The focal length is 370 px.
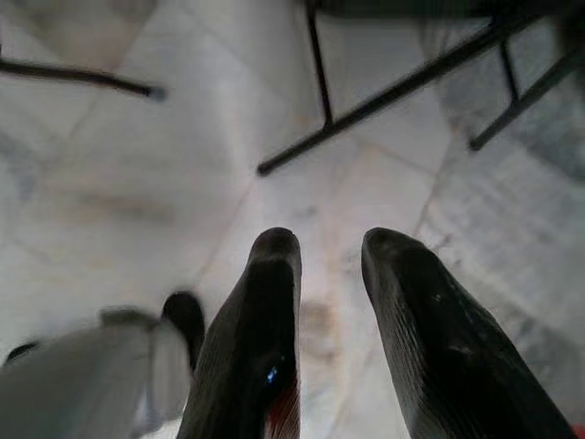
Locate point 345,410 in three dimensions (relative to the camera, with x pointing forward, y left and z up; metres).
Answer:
(0.638, -0.088, -0.336)

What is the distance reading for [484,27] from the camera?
352 millimetres

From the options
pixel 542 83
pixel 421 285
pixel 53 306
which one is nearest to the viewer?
pixel 421 285

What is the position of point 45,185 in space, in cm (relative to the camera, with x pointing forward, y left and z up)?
(63.1, 42.7, 5.1)

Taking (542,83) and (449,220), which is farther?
(449,220)

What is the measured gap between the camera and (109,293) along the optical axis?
24.19 inches

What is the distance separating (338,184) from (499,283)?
1.222 feet

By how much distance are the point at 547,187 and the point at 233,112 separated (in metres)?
0.670

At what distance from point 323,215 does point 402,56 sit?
380mm

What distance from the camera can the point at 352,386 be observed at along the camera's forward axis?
644 mm

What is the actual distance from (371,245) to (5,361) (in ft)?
2.348

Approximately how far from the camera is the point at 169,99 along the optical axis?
0.676 m

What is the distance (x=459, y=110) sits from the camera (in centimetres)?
75.8

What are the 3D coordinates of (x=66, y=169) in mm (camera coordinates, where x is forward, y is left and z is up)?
(638, 395, 79)

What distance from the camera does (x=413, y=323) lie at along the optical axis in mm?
64

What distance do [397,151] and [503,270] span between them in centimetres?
31.5

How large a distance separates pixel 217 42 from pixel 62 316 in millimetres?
561

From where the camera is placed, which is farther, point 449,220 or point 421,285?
point 449,220

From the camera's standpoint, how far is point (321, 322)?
2.137 feet

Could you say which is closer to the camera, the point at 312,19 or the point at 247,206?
the point at 312,19

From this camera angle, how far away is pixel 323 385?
0.638 meters

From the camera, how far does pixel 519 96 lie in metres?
0.560

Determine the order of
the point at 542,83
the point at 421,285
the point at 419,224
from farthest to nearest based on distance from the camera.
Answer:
the point at 419,224 → the point at 542,83 → the point at 421,285
